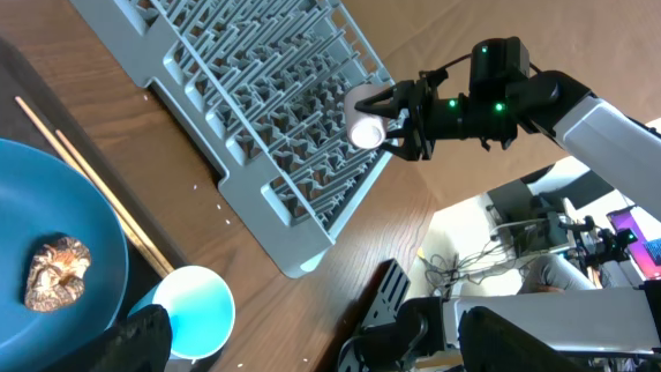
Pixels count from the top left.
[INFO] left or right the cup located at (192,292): Left.
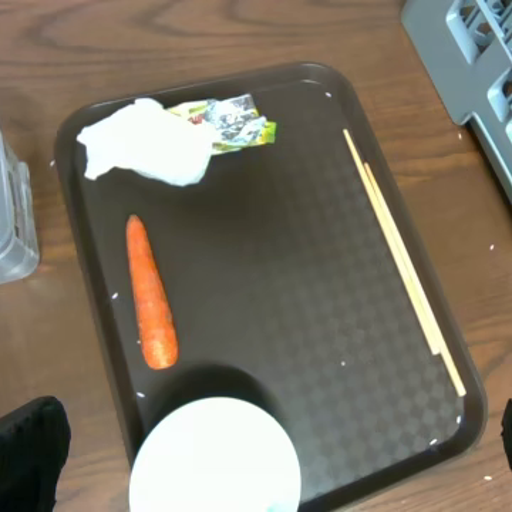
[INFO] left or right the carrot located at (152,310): Left.
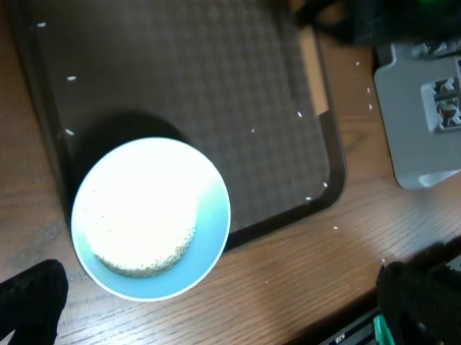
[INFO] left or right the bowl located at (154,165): Left.
